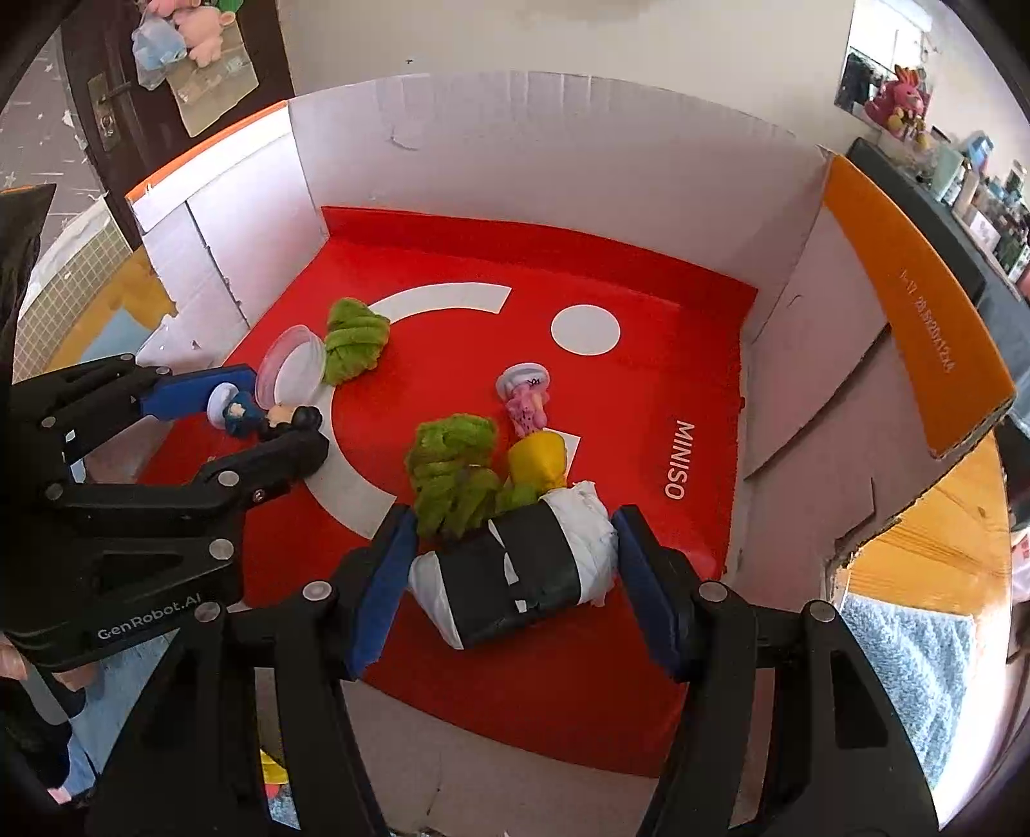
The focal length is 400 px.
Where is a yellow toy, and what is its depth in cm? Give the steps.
Location: (539, 459)
Edge pixels: (508, 470), (567, 458)
Size in the image = sqrt((567 - 508)**2 + (470 - 458)**2) = 60 px
Actual size ~ 2.0 cm
Distance from the camera = focal length * actual size / size in the image = 400 * 2.0 / 60 = 13.3 cm
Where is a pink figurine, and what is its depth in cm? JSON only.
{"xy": [526, 400], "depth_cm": 14.2}
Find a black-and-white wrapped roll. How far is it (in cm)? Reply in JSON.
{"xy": [522, 570], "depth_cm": 10.1}
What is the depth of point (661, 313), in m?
0.18
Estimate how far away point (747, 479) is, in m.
0.14
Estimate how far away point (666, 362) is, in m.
0.17
